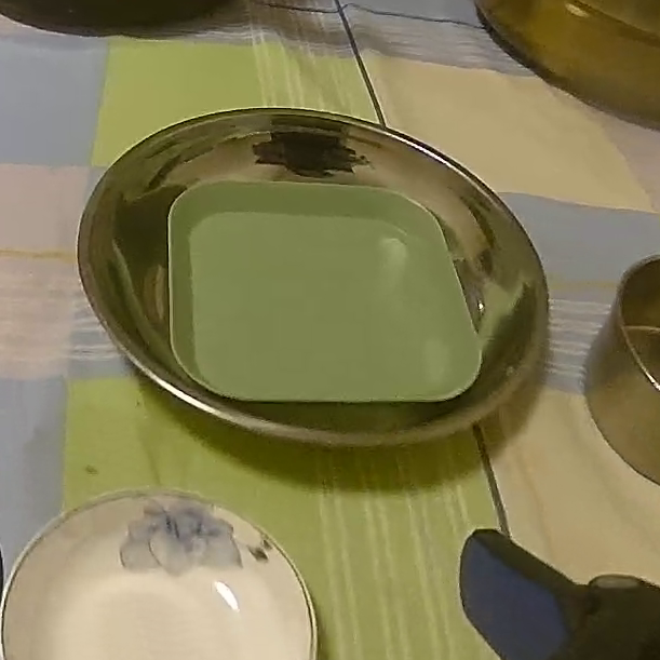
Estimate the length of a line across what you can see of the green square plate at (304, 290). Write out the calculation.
Physical size ≈ 13.8 cm
Opposite edges: (170, 290), (463, 293)
Apparent size = √((463 − 170)² + (293 − 290)²) = 293 px
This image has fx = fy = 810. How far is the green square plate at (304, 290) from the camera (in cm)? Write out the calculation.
Distance from the camera = focal length × physical size ÷ apparent size = 810 × 13.8 ÷ 293 = 38.2 cm
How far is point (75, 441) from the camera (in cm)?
31.1
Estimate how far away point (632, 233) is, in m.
0.437
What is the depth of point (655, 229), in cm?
44.1
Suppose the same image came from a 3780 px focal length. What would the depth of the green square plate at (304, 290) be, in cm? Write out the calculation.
Distance from the camera = focal length × physical size ÷ apparent size = 3780 × 13.8 ÷ 293 = 178.0 cm
